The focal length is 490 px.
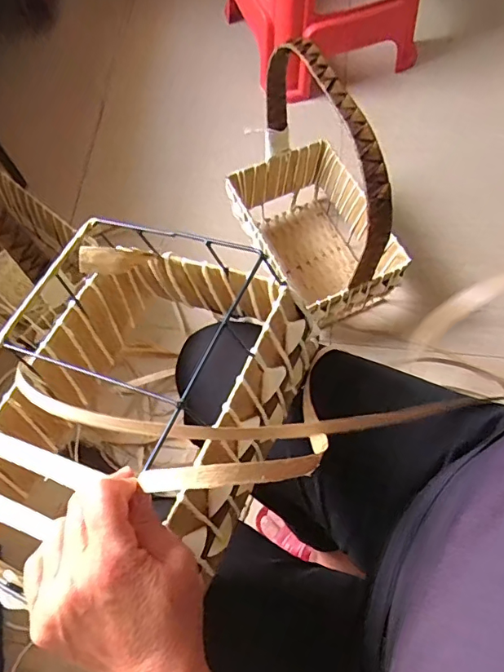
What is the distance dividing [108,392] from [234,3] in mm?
1108

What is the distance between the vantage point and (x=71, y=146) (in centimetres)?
146.9

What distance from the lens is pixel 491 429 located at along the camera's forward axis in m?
0.459

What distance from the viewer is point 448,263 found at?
153.3 cm

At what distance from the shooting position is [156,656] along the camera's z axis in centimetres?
25.2

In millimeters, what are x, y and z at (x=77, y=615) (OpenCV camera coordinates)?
(-91, 146, 248)

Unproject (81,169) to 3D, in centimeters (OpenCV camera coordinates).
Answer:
(-48.8, -47.3, 148.0)

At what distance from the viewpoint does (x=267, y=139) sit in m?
1.011

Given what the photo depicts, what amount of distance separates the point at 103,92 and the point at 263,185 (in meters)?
0.663

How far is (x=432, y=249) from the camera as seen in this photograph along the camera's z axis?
1.510 meters

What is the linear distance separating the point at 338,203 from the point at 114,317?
2.339 ft

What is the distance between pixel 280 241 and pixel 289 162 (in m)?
0.162

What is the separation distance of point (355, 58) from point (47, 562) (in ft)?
4.685

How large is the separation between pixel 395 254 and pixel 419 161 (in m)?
0.594

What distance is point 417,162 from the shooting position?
54.92 inches

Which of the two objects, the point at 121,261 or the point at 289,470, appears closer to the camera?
the point at 289,470

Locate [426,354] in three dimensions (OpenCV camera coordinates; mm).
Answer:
(364, 40, 1010)

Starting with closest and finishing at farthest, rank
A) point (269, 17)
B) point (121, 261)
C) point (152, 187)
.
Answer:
point (121, 261) < point (269, 17) < point (152, 187)

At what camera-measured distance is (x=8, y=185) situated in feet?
3.464

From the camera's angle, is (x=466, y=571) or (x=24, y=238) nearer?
(x=466, y=571)

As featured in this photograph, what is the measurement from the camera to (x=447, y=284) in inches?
61.16

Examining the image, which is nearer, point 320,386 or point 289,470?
point 289,470

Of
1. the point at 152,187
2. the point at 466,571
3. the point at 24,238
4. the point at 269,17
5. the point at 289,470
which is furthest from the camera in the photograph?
the point at 152,187
